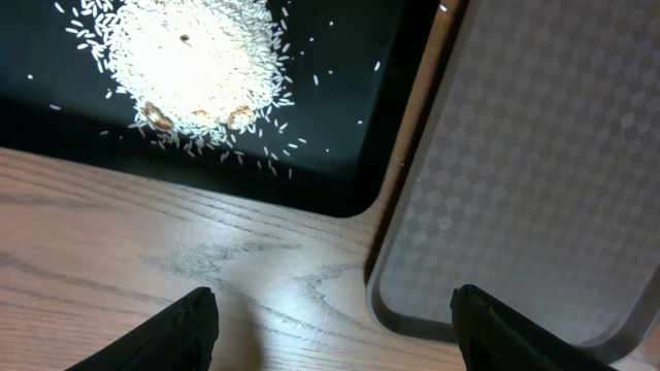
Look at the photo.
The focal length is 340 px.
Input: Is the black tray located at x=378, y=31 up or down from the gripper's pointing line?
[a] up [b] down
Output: [a] up
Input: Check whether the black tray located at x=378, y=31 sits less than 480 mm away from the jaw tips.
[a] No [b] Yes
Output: [b] Yes
